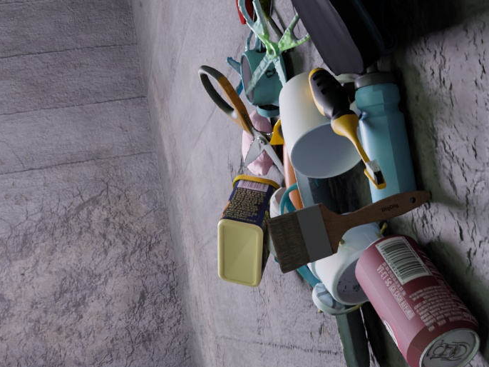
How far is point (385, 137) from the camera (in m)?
0.564
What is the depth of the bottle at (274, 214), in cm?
93.7
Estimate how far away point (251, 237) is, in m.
0.963
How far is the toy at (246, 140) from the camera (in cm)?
99.3
